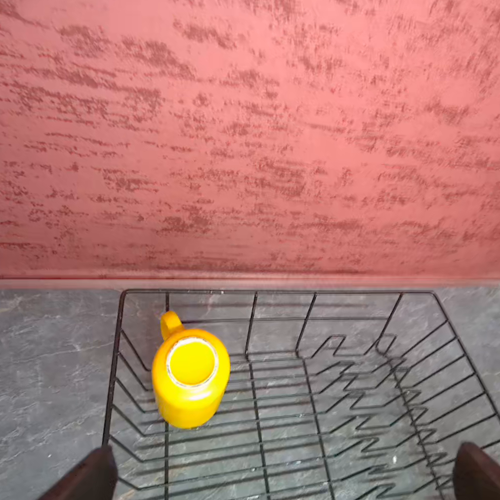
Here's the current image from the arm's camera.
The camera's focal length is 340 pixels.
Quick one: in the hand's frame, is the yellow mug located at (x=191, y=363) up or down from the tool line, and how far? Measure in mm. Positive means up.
-150
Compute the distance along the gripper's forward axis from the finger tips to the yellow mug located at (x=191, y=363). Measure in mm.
213
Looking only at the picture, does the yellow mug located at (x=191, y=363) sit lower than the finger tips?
Nope.
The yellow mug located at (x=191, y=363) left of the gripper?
Yep.
